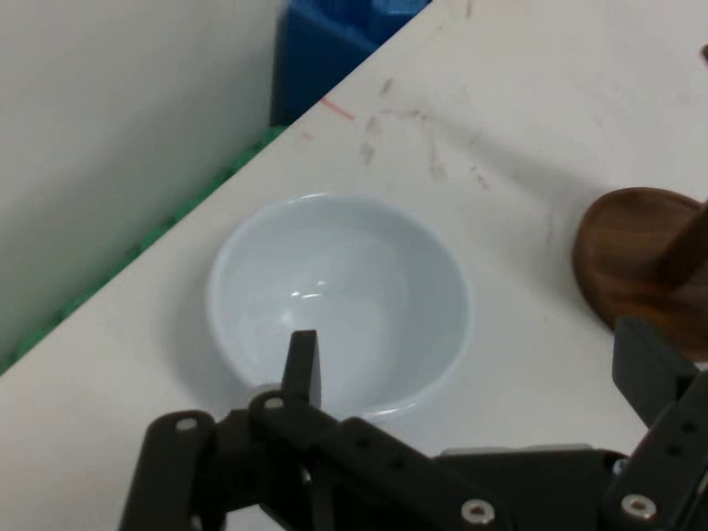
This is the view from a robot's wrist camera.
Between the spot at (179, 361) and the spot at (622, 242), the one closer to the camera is the spot at (179, 361).
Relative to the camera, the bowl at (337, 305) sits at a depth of 42.1 centimetres.
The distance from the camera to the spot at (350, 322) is 41.8 centimetres.
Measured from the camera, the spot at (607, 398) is 42.8 centimetres away.
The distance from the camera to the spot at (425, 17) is 62.9 centimetres.
